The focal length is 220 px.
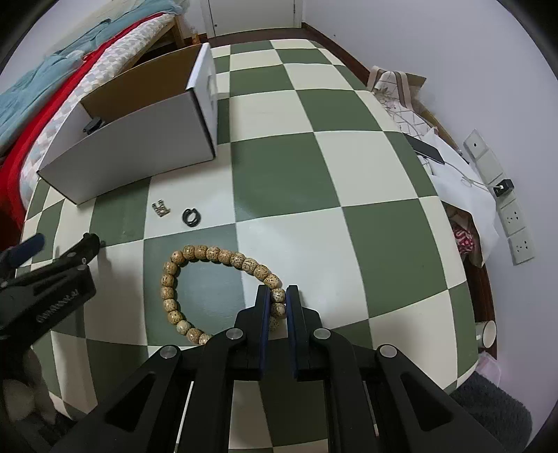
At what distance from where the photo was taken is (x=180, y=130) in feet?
0.420

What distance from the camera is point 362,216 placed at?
0.145 meters

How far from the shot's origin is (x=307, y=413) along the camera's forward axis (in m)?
0.100

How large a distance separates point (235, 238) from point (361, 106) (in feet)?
0.638

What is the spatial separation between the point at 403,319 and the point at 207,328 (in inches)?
5.04

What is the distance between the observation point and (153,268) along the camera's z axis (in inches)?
5.27

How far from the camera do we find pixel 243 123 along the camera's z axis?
18.1cm

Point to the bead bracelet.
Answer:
(195, 279)

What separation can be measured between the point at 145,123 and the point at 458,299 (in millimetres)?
265

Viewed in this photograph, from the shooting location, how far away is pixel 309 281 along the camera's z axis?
13.0cm

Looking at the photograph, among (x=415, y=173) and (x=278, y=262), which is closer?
(x=278, y=262)

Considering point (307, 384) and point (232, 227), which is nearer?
point (307, 384)

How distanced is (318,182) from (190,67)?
0.616ft

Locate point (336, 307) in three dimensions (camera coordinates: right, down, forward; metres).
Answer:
(0.036, 0.043, 0.124)

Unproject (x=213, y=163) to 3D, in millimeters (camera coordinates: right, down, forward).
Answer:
(-53, -60, 164)

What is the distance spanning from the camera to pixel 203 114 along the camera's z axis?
123 millimetres

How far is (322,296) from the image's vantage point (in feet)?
0.417

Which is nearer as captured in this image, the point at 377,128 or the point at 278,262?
the point at 278,262
